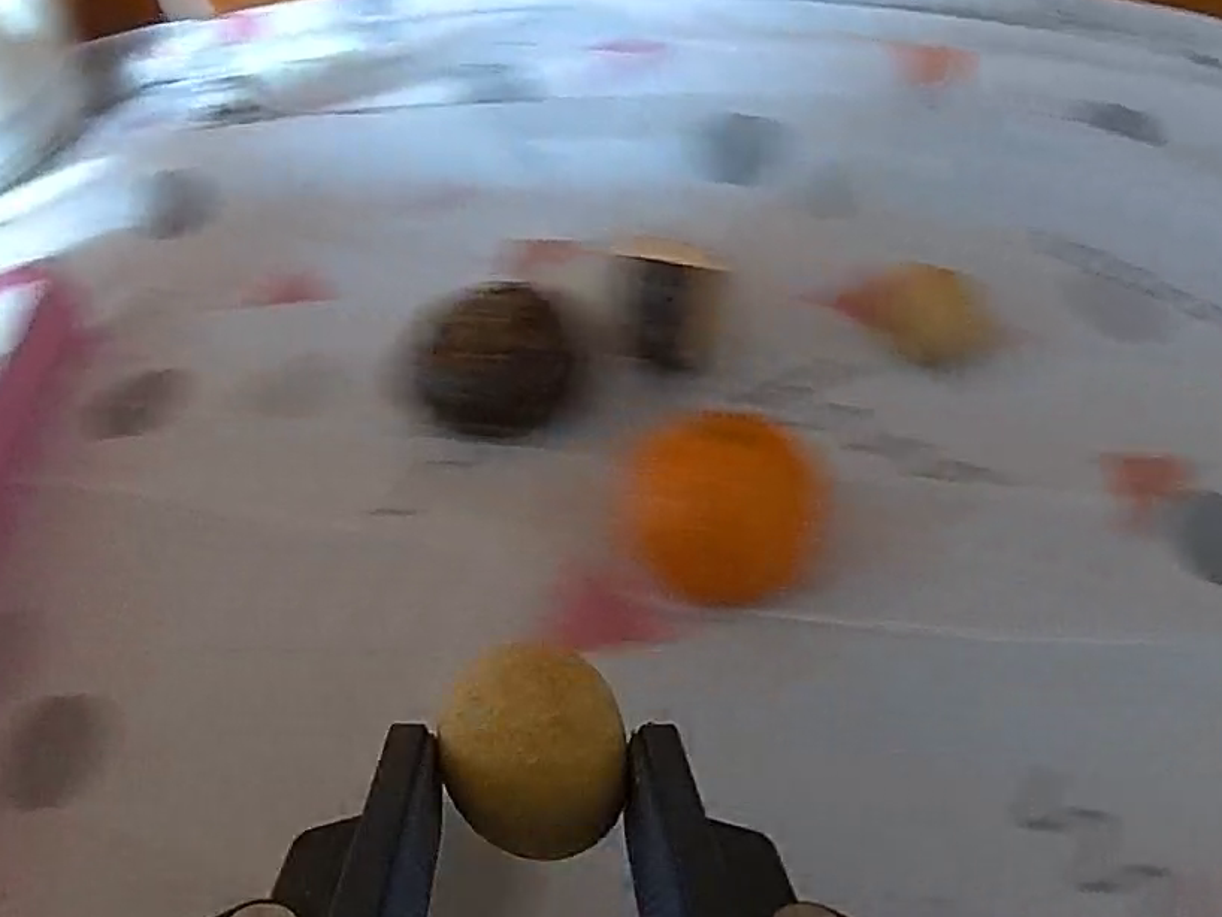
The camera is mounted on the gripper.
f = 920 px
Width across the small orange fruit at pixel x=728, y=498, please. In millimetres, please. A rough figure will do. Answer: 40
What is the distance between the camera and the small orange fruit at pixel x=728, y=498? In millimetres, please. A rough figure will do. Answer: 171
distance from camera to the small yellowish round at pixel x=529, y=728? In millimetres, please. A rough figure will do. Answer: 106
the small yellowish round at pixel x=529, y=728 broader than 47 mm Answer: no
